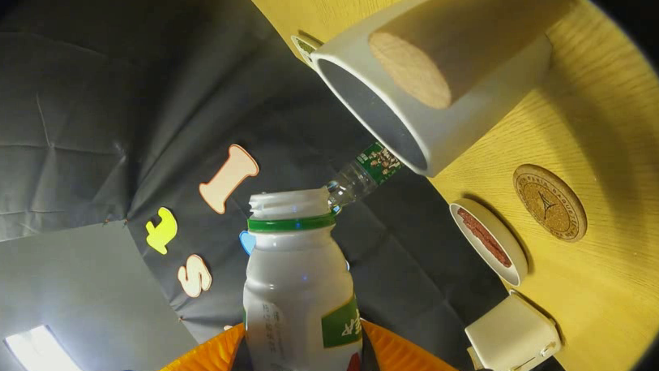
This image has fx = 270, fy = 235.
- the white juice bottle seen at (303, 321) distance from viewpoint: 87 millimetres
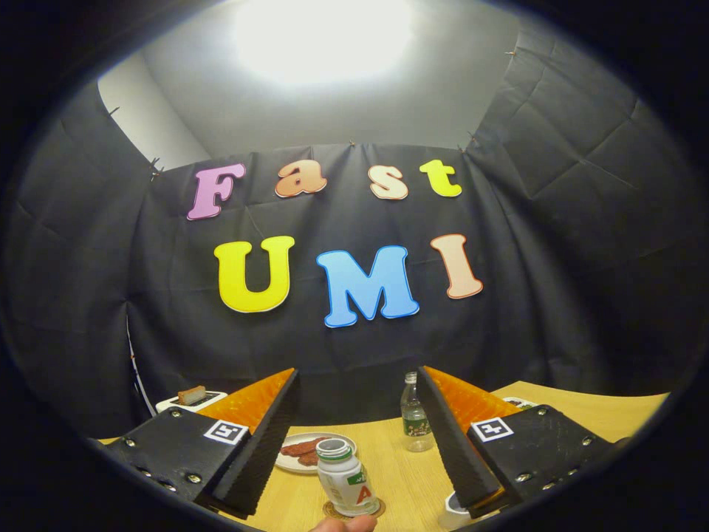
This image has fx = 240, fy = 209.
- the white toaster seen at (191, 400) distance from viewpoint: 361 millimetres
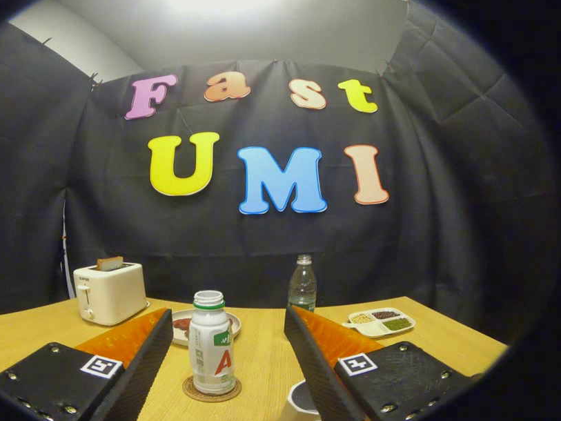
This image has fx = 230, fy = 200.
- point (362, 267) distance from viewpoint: 832 millimetres
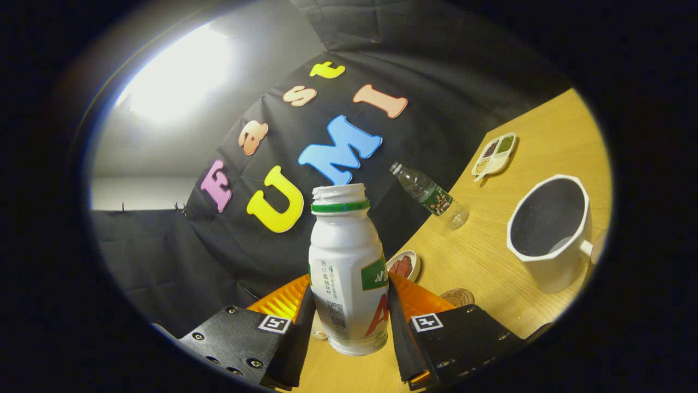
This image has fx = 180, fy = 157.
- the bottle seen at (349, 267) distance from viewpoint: 94 millimetres
